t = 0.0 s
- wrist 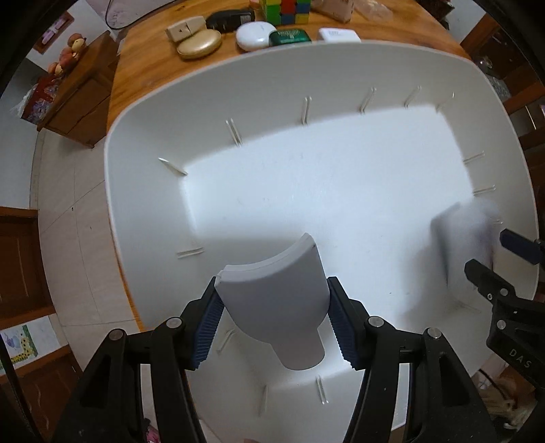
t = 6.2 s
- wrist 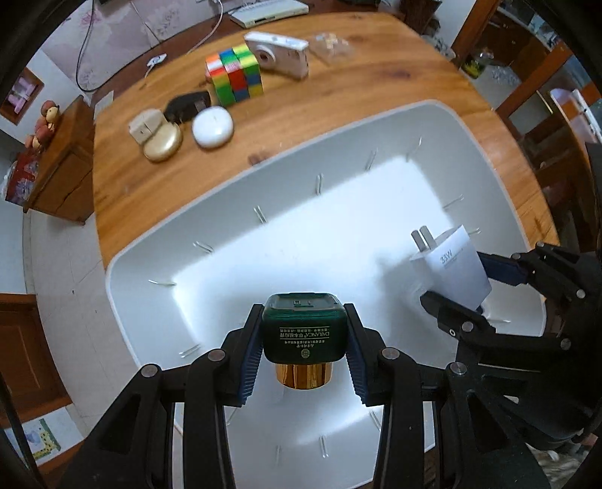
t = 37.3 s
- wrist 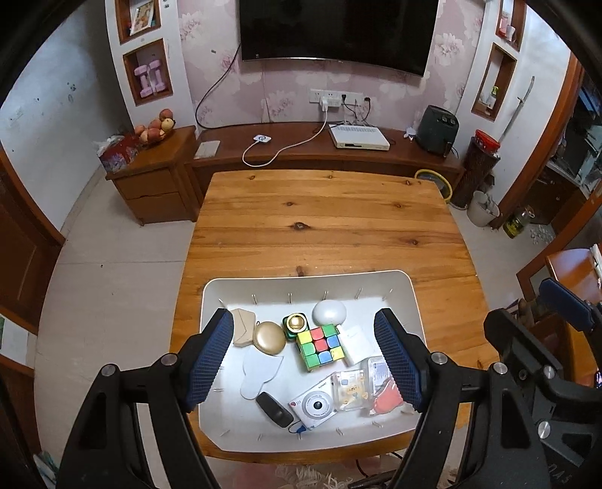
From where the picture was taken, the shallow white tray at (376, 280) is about 0.350 metres away.
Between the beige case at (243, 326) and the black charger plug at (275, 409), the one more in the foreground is the black charger plug.
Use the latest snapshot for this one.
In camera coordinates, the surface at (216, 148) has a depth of 1.145 metres.
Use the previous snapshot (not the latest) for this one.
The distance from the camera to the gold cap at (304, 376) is 0.094 metres.
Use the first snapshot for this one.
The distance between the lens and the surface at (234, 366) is 0.140 metres.
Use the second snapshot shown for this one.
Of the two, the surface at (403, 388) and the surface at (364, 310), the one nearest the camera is the surface at (403, 388).
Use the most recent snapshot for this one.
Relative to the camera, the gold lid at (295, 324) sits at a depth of 0.325 metres.
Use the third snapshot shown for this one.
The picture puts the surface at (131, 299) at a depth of 1.006 metres.
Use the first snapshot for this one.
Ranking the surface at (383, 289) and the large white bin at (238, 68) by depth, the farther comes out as the surface at (383, 289).
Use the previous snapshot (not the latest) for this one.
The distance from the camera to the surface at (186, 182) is 0.219 metres.
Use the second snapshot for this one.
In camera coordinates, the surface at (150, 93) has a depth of 0.241 metres.
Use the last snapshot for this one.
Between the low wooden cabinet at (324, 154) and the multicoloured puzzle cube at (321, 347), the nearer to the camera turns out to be the multicoloured puzzle cube.
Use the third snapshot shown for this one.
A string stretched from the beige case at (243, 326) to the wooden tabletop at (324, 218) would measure 0.281 metres.
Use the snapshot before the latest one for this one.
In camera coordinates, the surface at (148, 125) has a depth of 0.193 metres.
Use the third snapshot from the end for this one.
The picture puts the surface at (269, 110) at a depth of 0.129 metres.
